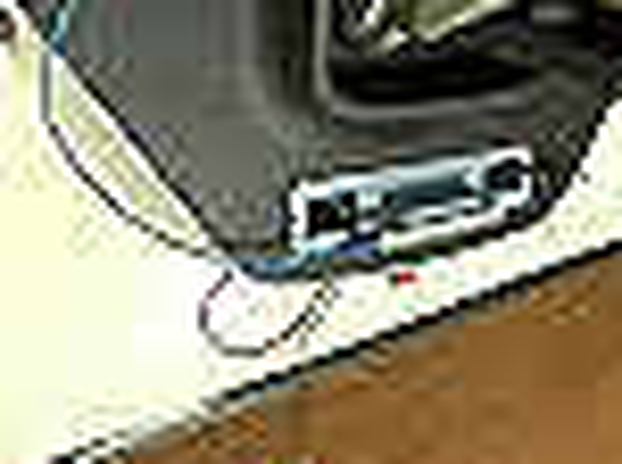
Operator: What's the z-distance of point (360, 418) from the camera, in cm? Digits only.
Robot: 119.2
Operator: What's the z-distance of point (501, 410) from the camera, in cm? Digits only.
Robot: 135.5
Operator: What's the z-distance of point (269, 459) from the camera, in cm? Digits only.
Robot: 115.1
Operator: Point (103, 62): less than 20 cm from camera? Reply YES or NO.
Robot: NO
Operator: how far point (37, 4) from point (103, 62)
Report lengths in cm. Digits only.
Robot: 4.4
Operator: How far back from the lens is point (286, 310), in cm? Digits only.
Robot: 102.3
